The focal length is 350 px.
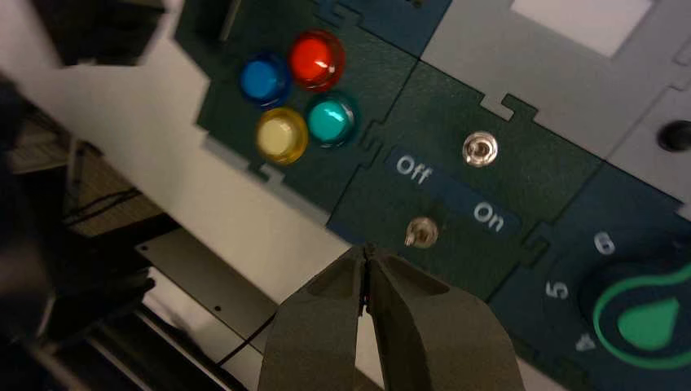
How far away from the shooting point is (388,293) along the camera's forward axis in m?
0.099

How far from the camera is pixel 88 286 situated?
0.331 meters

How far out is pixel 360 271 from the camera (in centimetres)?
10.8

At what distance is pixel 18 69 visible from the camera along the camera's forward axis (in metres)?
0.370

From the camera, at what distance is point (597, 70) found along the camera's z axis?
0.148 m

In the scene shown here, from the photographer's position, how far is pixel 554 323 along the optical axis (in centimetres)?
17.9

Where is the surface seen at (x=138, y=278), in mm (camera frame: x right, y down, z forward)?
(-233, 97, 390)

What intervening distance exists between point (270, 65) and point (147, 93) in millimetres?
198

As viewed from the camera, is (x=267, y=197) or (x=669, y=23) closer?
(x=669, y=23)

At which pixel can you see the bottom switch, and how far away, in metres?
[420,234], 0.190 metres

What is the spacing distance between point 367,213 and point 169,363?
0.297 meters

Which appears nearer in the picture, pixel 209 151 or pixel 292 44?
pixel 292 44

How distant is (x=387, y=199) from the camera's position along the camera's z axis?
192 mm

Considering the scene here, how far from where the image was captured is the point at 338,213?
203 millimetres

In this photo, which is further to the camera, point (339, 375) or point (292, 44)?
point (292, 44)

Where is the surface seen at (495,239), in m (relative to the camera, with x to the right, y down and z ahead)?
(0.078, 0.024, 0.178)

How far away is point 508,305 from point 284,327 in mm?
153

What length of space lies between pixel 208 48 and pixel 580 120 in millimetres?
198

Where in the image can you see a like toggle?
(480, 149)
